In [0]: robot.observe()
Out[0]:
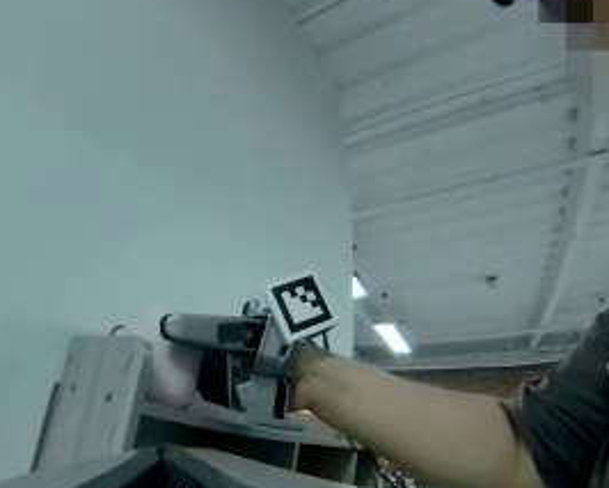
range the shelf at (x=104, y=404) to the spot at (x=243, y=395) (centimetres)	14.2
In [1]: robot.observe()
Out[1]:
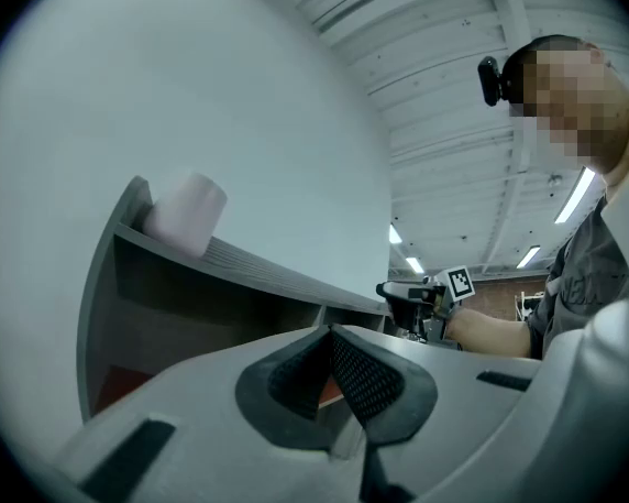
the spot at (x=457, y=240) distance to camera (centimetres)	285.6
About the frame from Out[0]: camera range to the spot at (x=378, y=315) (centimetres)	490.4
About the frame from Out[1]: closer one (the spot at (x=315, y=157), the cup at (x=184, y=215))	cup at (x=184, y=215)
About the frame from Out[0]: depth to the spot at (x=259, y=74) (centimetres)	98.7
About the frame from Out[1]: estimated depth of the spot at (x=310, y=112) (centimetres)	51.5
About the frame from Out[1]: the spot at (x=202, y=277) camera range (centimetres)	27.7
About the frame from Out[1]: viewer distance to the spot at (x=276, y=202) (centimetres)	40.7
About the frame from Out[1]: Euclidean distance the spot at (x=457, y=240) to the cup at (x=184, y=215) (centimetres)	419.4
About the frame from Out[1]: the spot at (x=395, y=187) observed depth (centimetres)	208.1
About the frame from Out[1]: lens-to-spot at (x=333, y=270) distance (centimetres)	55.7
